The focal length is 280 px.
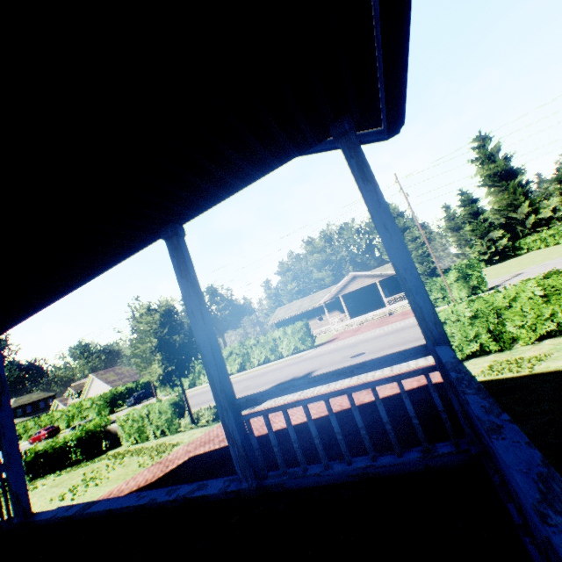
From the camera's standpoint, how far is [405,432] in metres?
5.35

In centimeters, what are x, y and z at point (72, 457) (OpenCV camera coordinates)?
(-1132, 961, 1526)

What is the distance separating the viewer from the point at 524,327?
883 centimetres

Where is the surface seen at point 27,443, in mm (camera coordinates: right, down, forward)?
(-40739, 26053, 45188)

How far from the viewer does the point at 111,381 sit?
54875 mm

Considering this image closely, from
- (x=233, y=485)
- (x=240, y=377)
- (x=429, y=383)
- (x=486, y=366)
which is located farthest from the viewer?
(x=240, y=377)

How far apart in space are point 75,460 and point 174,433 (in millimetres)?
6260

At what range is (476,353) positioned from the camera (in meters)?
9.38

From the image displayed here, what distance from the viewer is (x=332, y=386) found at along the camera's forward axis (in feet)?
40.5

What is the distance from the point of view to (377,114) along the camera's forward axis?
10.2 feet

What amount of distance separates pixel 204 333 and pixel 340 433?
1945mm

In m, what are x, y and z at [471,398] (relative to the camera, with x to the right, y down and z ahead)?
(0.90, 0.55, 1.33)

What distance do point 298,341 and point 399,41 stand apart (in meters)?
28.5

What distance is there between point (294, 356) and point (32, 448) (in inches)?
782

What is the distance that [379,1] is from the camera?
1.74 m

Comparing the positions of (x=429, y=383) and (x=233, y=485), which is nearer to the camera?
(x=429, y=383)

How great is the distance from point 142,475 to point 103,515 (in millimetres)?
5130

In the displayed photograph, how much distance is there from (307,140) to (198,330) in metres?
2.60

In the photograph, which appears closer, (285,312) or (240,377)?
(240,377)

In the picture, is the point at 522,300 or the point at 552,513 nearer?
the point at 552,513

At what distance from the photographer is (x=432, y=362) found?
1064 centimetres

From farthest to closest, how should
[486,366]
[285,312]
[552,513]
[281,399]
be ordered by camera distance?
[285,312] > [281,399] > [486,366] > [552,513]

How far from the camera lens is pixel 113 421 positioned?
2327 cm
